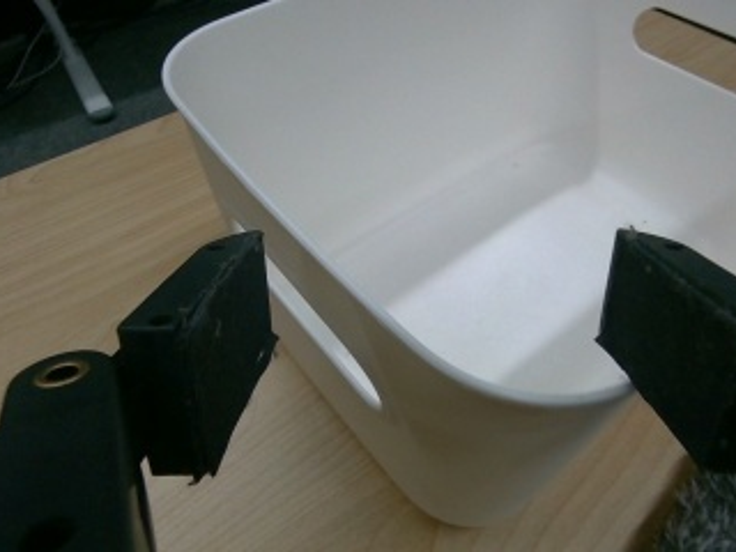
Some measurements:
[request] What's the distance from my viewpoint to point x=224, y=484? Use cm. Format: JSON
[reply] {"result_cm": 23}
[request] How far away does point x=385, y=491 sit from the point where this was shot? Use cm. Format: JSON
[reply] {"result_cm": 22}
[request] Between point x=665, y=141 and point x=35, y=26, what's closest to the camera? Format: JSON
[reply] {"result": "point x=665, y=141"}
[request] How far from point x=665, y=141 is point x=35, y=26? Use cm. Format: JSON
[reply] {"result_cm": 214}
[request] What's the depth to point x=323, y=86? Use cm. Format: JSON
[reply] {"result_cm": 26}
